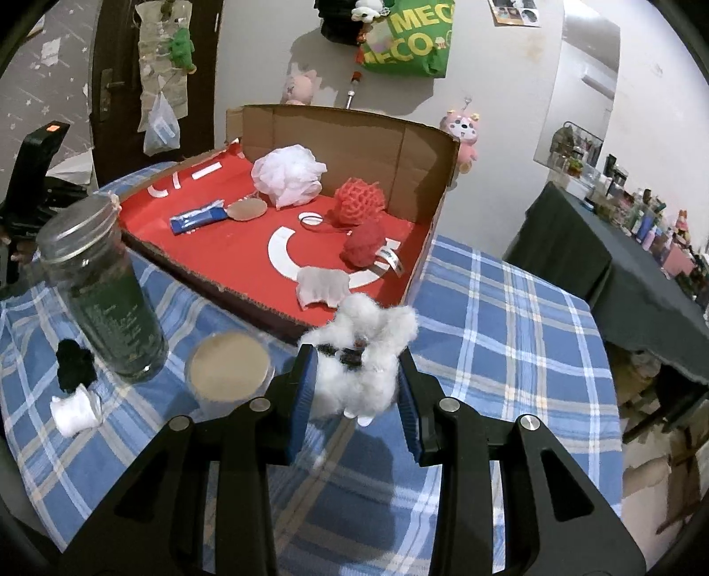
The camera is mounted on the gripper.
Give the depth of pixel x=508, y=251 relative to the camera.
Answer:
45 inches
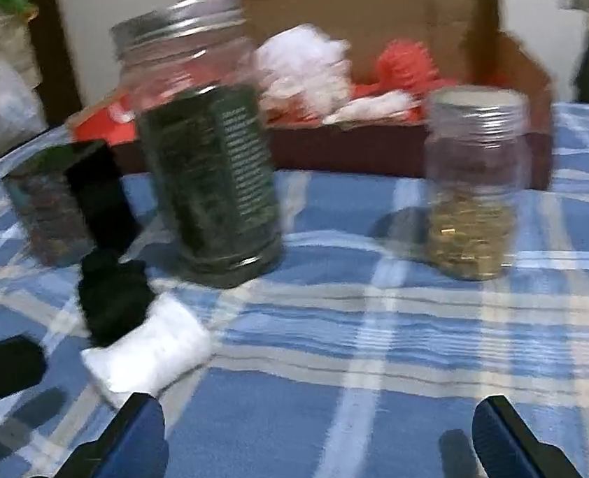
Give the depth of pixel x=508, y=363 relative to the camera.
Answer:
5 inches
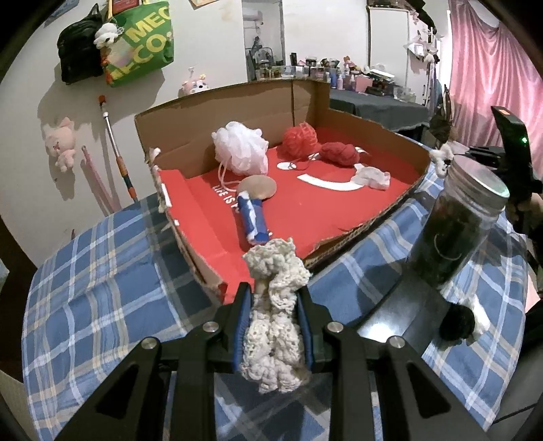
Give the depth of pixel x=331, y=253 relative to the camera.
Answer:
6 inches
